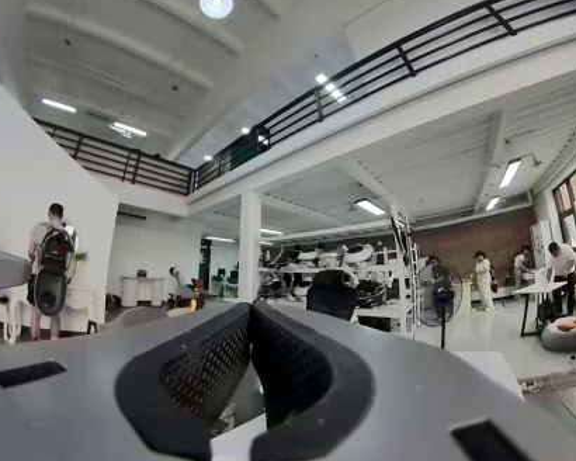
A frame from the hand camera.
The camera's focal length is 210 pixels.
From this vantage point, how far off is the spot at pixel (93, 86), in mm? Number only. 5925
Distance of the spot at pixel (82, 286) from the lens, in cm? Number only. 303
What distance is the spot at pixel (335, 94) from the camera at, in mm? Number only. 4092
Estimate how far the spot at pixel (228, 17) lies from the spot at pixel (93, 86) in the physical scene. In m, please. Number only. 7.29
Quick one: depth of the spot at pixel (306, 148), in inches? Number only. 153
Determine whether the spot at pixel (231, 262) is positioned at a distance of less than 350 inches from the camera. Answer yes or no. No.
